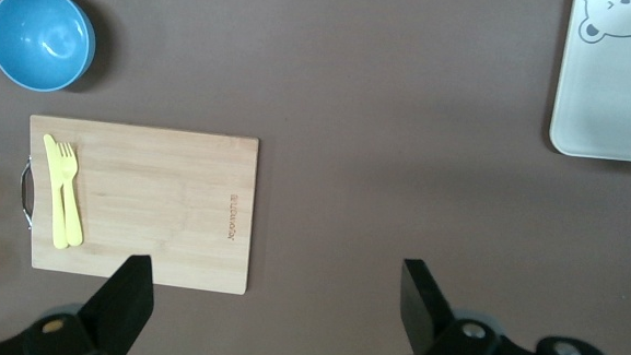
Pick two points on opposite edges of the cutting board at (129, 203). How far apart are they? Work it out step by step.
Actual span ≈ 32.4 cm
Edges: (34, 193), (251, 216)
Span in the image = √((251 − 34)² + (216 − 193)²) = 218 px
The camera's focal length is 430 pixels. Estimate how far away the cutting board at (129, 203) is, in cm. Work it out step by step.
Distance from the camera = focal length × actual span / span in the image = 430 × 32.4 / 218 = 63.9 cm
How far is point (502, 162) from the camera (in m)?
0.599
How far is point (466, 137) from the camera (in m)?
0.595
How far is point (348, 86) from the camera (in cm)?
59.1
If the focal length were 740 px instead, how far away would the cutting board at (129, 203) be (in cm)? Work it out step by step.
Distance from the camera = focal length × actual span / span in the image = 740 × 32.4 / 218 = 110.0 cm
